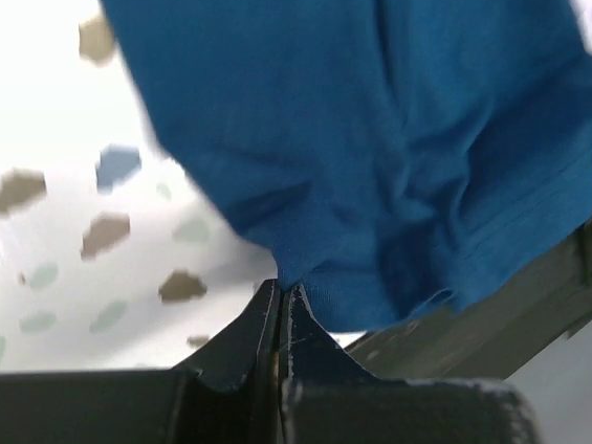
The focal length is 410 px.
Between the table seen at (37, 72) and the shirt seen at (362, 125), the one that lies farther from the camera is the shirt.
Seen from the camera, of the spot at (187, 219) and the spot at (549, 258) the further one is the spot at (549, 258).
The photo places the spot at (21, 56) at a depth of 5.0 inches.
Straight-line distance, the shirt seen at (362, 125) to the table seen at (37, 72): 4.8 inches.
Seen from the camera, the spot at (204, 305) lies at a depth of 7.1 inches.
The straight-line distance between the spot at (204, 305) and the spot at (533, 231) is 6.0 inches.
